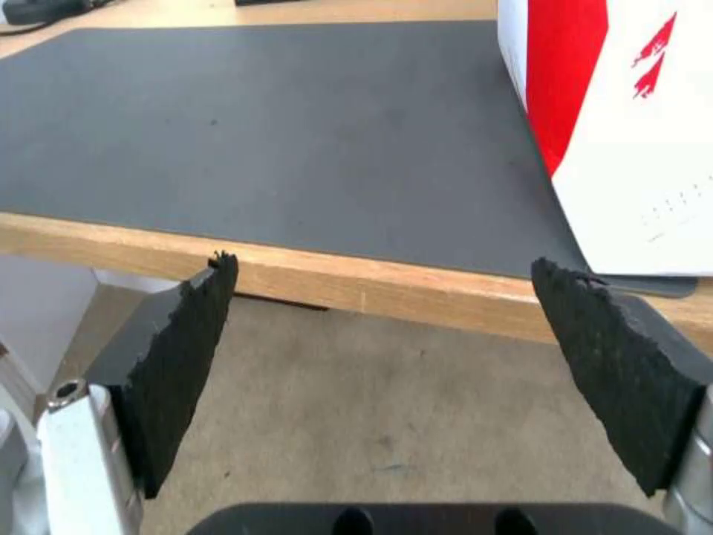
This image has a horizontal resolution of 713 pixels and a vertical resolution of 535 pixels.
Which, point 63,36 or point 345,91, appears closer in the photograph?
point 345,91

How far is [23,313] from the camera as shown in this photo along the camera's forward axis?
1.08m

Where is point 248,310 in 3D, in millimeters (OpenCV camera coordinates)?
(-381, 103, 1280)

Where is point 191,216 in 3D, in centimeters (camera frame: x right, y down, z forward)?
(-13.1, -3.3, 29.0)

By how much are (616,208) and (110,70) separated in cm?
60.5

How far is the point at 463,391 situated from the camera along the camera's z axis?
1041mm

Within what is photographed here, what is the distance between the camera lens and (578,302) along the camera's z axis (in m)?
0.11

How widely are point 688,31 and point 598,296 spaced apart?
5.17 inches

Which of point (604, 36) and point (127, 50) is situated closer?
point (604, 36)

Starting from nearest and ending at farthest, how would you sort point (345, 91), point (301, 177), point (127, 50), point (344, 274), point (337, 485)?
1. point (344, 274)
2. point (301, 177)
3. point (345, 91)
4. point (127, 50)
5. point (337, 485)

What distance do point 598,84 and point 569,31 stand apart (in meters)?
0.03

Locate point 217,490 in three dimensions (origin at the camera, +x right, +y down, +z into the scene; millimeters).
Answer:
(-347, 408, 909)

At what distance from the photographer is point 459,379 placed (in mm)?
1065

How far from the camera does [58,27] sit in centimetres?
68.2

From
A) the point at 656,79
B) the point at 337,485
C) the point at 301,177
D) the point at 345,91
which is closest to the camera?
the point at 656,79

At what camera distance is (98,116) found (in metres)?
0.42

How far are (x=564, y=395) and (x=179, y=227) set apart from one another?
3.487 ft

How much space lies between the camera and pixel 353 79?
16.76 inches

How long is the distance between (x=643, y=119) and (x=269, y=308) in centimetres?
119.9

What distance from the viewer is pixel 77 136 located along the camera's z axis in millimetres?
390

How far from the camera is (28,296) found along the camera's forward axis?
3.641ft

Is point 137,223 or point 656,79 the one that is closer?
point 656,79

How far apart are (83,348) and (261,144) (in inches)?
49.58
